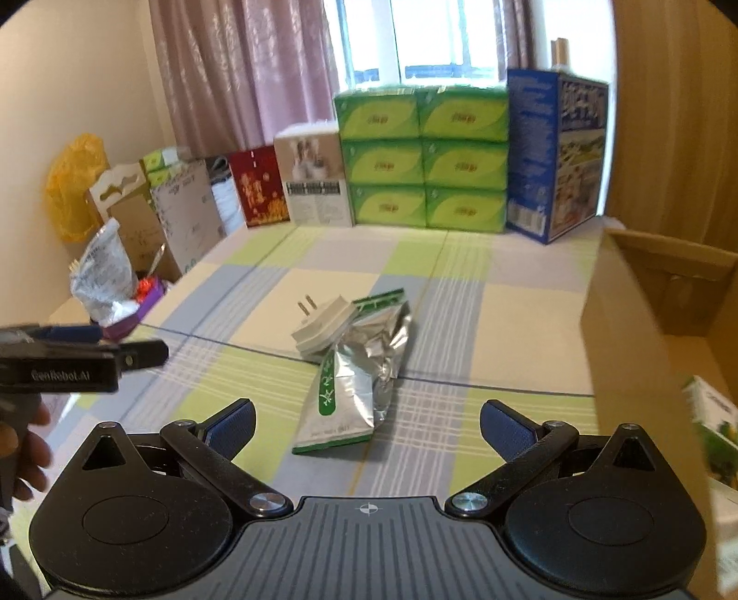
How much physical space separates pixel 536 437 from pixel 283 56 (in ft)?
5.481

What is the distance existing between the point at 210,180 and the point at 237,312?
3.783 feet

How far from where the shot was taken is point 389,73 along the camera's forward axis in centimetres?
130.8

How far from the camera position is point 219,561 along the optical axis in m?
0.040

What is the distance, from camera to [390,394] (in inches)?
12.14

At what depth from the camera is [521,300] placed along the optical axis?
16.05 inches

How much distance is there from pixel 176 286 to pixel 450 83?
554mm

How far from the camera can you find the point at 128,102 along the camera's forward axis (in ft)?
4.251

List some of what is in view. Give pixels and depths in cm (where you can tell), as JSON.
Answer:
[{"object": "green-and-white carton", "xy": [713, 426]}, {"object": "open cardboard box", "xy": [645, 323], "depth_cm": 18.4}, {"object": "blue carton", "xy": [555, 158], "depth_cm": 40.7}, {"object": "foil pouch", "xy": [352, 375], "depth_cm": 29.9}, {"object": "white plug adapter", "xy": [324, 325], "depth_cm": 34.2}]

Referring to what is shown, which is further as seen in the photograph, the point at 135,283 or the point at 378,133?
the point at 135,283

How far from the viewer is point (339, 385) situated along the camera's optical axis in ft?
0.968

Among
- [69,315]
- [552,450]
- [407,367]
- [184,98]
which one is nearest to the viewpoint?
[552,450]

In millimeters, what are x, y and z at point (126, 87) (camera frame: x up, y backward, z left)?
(1286, -1237, 1331)

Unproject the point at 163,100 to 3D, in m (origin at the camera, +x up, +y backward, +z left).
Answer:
(1.276, -1.456, 1.184)

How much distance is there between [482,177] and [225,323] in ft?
1.428

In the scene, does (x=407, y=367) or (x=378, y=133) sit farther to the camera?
(x=378, y=133)

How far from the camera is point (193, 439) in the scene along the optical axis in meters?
0.076

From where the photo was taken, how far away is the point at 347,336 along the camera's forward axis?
0.332 m
